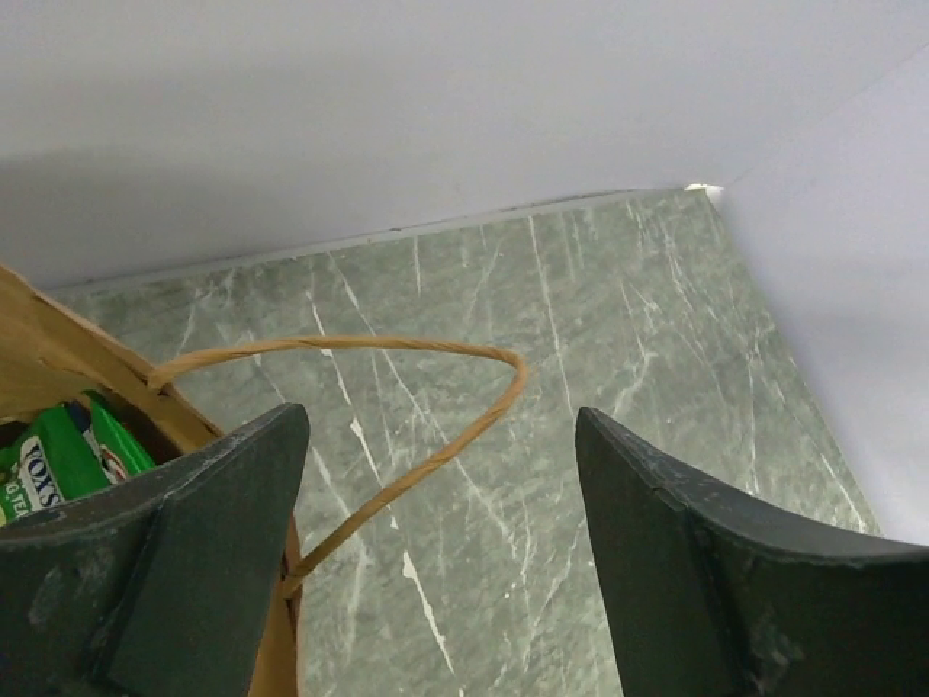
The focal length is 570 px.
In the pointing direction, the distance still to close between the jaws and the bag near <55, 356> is 1.2 inches.
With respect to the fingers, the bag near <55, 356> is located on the left.
